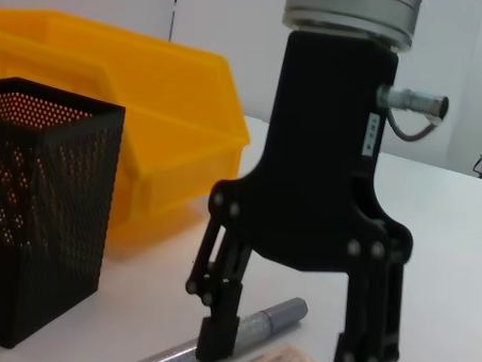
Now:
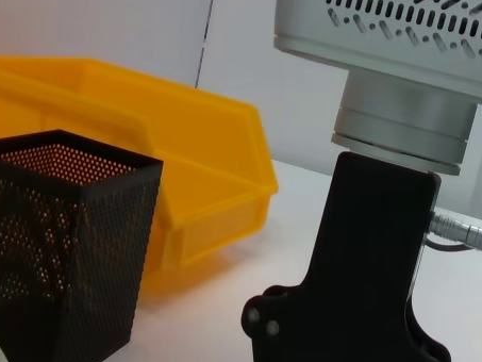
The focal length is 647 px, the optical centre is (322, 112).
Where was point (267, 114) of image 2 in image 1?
[242, 71]
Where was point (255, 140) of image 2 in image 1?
[226, 91]
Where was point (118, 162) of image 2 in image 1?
[79, 109]
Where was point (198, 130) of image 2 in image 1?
[167, 82]
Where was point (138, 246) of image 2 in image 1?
[102, 193]
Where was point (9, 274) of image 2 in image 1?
out of view
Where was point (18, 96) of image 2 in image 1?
out of view
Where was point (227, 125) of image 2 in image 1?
[196, 76]
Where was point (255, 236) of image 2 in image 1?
hidden
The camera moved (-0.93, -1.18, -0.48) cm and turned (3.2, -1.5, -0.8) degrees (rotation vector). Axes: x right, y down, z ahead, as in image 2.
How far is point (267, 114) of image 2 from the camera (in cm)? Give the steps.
Match in image 1: (242, 71)
Lens distortion: small
Without the rotation = (242, 71) rotated by (-3.2, 1.5, 0.8) degrees = (260, 106)
Parallax in y = 106 - 114 = -8 px, too small to triangulate
Depth by eye ≈ 88.9 cm
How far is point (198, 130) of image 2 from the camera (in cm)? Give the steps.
Match in image 1: (167, 82)
Lens distortion: small
Without the rotation = (167, 82) rotated by (-3.2, 1.5, 0.8) degrees = (185, 116)
Parallax in y = 116 - 130 = -14 px
Pixels from centre = 116 - 112 = 4 px
Depth = (focal length * move down - pixels from centre * move ahead) / parallax = (647 * (-1.18) - 4 * (-0.48)) / (-14) = (-763.46 - (-1.92)) / (-14) = -761.54 / (-14) = 54.4 cm
